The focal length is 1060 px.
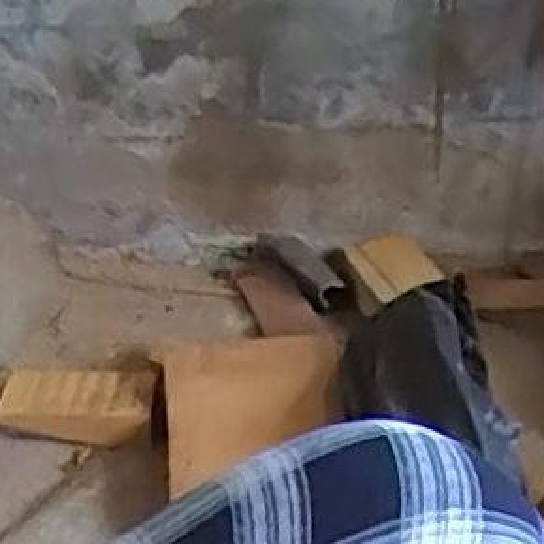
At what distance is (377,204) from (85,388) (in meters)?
0.38

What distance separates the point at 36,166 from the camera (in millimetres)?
1156

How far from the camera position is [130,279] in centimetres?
121.3

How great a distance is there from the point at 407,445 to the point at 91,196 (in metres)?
0.86

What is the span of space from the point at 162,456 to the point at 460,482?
62.5 centimetres

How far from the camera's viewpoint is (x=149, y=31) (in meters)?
1.09

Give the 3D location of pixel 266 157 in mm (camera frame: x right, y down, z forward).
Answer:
(-6, -124, 1147)

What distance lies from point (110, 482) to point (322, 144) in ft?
1.38

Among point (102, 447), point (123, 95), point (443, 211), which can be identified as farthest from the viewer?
point (443, 211)

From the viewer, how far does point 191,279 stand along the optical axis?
3.951 ft

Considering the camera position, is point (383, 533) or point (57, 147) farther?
point (57, 147)

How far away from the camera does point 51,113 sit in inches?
44.57

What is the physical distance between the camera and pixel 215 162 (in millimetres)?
1157

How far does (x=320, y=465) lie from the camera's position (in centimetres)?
35.6

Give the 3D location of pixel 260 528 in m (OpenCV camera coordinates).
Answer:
(-0.004, 0.084, 0.345)

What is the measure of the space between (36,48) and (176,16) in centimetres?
15.1

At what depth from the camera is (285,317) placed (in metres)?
1.12

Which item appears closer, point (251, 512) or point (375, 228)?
point (251, 512)

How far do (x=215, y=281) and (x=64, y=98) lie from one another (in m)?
0.26

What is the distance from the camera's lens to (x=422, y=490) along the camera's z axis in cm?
34.7

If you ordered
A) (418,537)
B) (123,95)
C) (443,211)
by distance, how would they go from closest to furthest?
(418,537) → (123,95) → (443,211)

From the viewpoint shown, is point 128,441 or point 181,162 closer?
point 128,441

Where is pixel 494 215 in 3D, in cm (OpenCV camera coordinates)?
(24.5, -6.2, 119.2)
